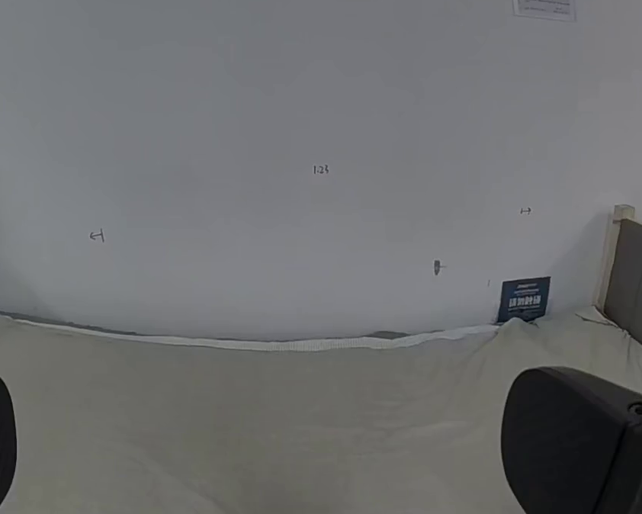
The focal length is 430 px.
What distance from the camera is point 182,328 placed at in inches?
48.98

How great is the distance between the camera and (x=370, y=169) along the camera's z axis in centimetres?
112.2

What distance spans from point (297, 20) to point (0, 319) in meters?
1.207

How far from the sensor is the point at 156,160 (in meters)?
1.075

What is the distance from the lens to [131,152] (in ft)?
3.484

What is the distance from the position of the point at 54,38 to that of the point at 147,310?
0.842 metres

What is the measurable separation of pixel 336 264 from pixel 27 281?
3.184 ft

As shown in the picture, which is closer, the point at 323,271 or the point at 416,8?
the point at 416,8

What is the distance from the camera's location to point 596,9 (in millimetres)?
1005

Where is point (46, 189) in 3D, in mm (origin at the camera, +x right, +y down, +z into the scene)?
(-797, -168, 1081)

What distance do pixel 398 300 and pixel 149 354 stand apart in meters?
0.696

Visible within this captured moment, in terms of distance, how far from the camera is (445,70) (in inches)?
41.19

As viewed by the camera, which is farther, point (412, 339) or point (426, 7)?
point (412, 339)

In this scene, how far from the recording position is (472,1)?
98.4 centimetres

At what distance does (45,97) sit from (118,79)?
0.241m

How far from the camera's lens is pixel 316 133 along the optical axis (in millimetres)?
1080

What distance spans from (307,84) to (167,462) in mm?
912

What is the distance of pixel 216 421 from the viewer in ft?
2.745

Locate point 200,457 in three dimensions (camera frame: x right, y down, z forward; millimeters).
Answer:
(-207, 380, 738)

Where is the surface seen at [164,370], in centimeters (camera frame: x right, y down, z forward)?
(-36.3, 28.4, 98.4)
